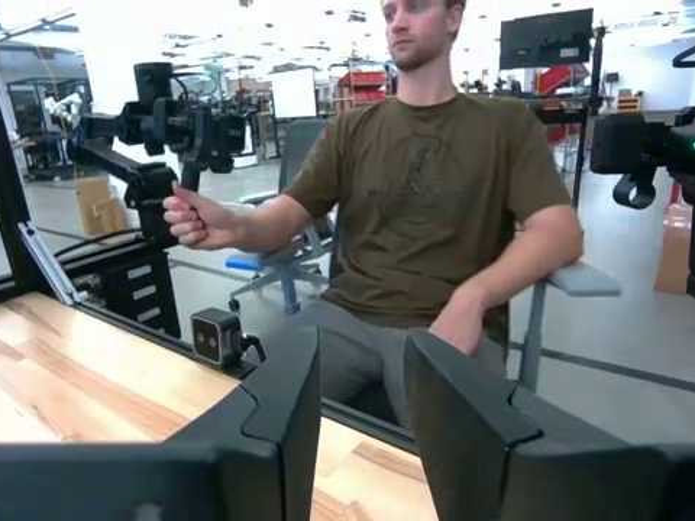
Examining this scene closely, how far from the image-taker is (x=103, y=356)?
51.1cm

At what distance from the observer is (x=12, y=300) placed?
689 mm

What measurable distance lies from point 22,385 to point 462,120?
0.646 m

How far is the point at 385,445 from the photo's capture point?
14.12 inches

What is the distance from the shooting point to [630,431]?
55.77 inches

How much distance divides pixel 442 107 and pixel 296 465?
0.702 m

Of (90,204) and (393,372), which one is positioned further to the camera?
(90,204)

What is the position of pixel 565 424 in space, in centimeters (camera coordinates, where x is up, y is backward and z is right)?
(-2.2, -6.4, 2.9)

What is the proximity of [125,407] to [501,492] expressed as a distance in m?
0.434

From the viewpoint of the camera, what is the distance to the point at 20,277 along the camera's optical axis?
711 mm

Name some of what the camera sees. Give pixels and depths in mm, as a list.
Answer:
- seated person (432, 188): 700 mm

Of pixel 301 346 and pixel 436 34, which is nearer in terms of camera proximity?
pixel 301 346

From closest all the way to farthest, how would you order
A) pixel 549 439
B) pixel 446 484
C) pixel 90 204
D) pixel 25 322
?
pixel 549 439
pixel 446 484
pixel 25 322
pixel 90 204

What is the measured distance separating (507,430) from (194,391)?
0.422m

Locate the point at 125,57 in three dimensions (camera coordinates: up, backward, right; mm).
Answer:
(1517, -3393, -1658)

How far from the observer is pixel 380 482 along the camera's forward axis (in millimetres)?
324

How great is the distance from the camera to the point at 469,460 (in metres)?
0.071

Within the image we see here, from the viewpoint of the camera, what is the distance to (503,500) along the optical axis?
0.061m
